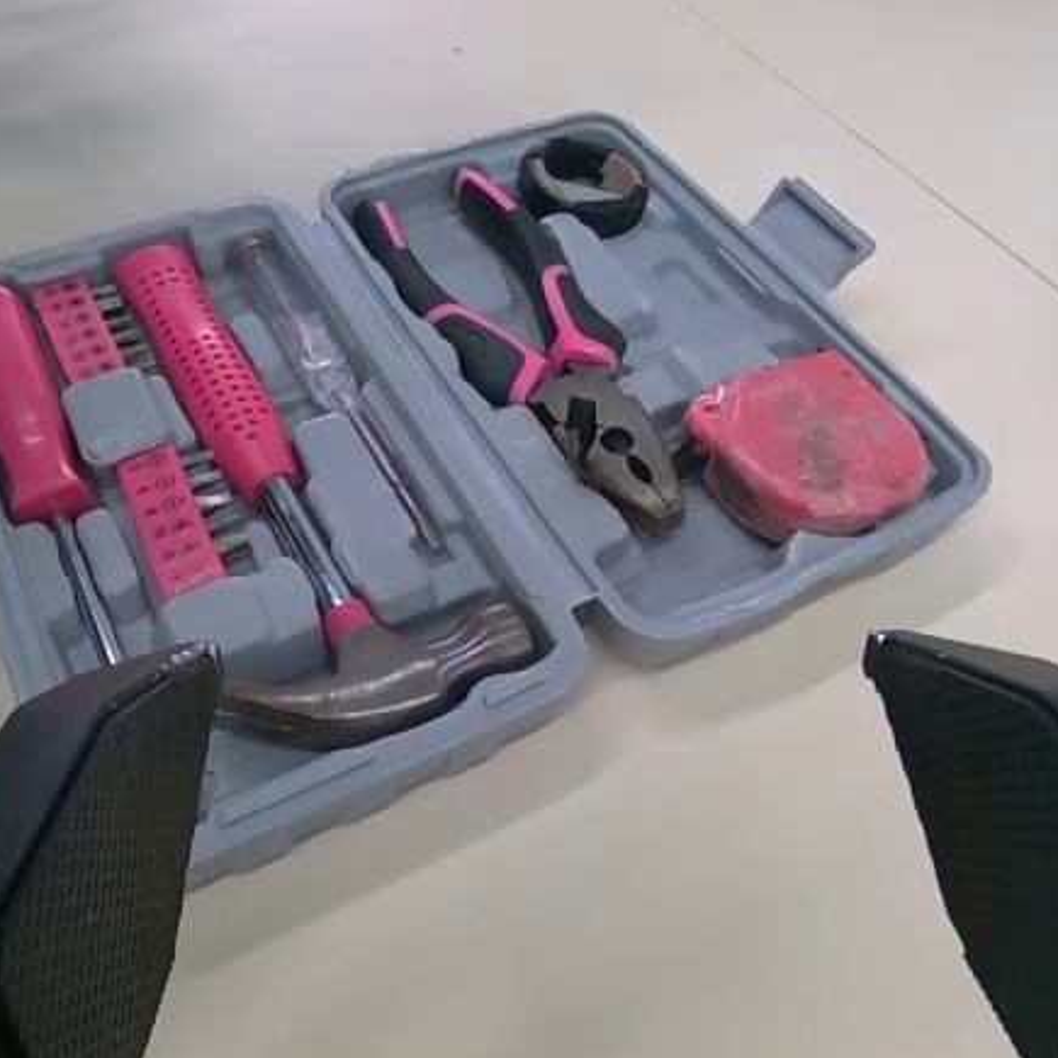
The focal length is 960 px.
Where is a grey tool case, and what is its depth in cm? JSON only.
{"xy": [716, 297], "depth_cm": 30.4}
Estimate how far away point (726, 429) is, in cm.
26.1
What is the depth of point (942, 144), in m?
0.398
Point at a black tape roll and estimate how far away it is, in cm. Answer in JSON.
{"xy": [570, 161], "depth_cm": 34.2}
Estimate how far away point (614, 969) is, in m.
0.201
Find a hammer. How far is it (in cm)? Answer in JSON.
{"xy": [390, 684], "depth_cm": 21.6}
